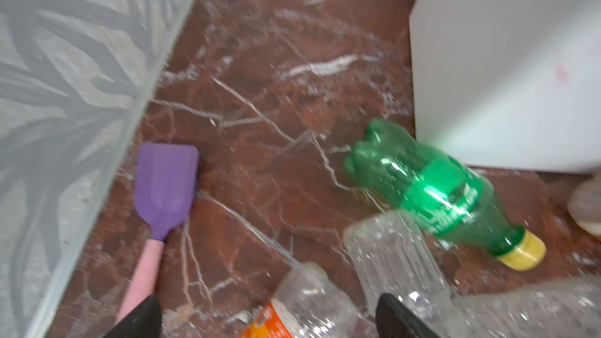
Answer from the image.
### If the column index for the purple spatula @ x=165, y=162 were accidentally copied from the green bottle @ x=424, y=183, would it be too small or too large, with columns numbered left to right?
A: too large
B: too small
A

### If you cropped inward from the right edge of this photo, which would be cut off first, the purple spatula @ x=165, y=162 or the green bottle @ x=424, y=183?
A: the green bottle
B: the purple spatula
A

